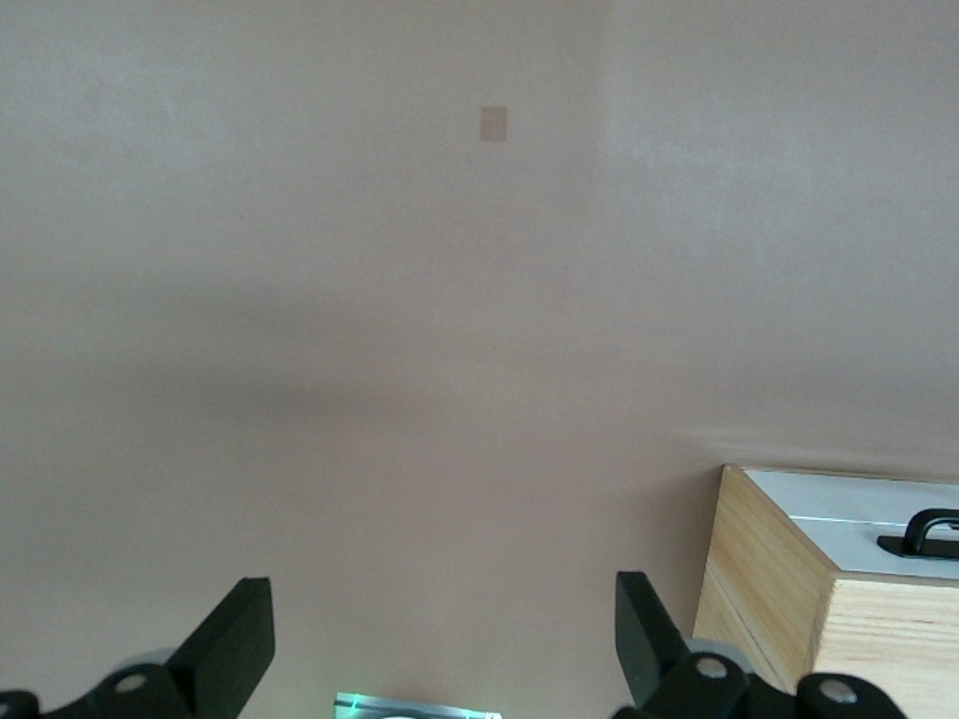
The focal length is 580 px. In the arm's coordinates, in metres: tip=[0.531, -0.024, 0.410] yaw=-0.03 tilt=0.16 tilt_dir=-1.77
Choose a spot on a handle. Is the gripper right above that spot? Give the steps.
Handle: pixel (914, 545)
Spot straight below the gripper: (485, 324)
Gap right in the image ~ 0.330 m
Gap up in the image ~ -0.147 m
Image right, in the arm's axes = (cos(yaw), sin(yaw)) = (cos(-0.03), sin(-0.03)) = (1.000, -0.030)
Image up, in the arm's axes = (-sin(yaw), cos(yaw)) = (0.030, 1.000)
Move = gap right * image right + gap up * image up = 0.330 * (1.000, -0.030) + (-0.147) * (0.030, 1.000) = (0.326, -0.157) m
New position = tip + move = (0.531, -0.024) + (0.326, -0.157) = (0.857, -0.181) m
Distance to move = sqrt(0.326**2 + (-0.157)**2) = 0.362 m
Lined up (within 0.02 m)? 0.362 >= 0.02, so no
